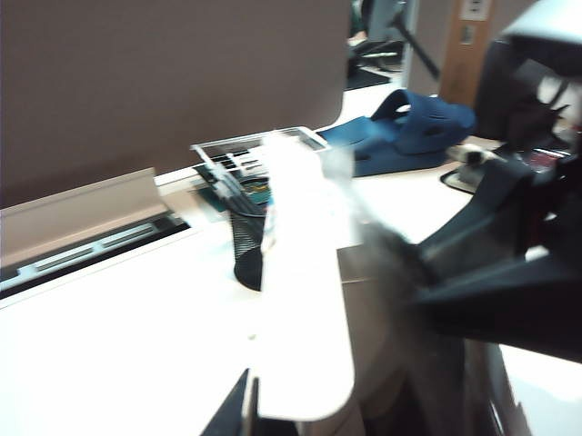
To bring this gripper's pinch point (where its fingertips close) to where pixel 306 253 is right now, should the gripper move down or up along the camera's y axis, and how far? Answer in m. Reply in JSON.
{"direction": "up", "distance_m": 0.029}

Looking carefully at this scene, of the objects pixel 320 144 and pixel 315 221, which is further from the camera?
pixel 320 144

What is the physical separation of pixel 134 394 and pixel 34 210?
0.295 metres

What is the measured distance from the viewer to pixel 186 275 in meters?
0.473

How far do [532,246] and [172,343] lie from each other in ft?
1.043

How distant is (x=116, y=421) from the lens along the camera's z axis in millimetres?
324

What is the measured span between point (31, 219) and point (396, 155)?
52.8 cm

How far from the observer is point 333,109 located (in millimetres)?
814

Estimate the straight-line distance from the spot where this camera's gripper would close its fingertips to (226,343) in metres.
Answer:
0.311

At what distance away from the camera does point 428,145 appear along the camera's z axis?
68.4 centimetres

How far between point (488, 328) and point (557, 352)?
0.027 meters

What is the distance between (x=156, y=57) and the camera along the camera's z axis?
1.816 feet

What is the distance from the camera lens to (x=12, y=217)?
49.6 cm

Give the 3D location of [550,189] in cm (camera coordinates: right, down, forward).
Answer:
(11.2, -1.3, 18.5)

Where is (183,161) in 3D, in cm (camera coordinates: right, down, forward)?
(-18.2, -9.1, 65.0)

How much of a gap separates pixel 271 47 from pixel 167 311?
446 millimetres

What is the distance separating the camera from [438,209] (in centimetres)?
59.8

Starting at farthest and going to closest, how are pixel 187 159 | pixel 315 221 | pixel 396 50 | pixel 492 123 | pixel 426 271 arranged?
pixel 396 50 > pixel 492 123 > pixel 187 159 > pixel 426 271 > pixel 315 221

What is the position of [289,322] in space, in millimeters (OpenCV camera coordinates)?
(-2, 22, 89)

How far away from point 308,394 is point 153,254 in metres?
0.466

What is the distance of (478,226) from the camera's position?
181 millimetres

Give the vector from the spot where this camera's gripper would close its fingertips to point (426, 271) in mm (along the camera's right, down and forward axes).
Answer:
(64, -16, 80)

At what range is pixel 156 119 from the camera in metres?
0.591

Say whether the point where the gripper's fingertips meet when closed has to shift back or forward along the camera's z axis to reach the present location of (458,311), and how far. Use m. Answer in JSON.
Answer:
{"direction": "forward", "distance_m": 0.060}

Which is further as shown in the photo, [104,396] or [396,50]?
[396,50]

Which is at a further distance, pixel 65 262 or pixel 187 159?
pixel 187 159

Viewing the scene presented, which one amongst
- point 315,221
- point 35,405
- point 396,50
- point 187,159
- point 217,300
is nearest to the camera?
point 315,221
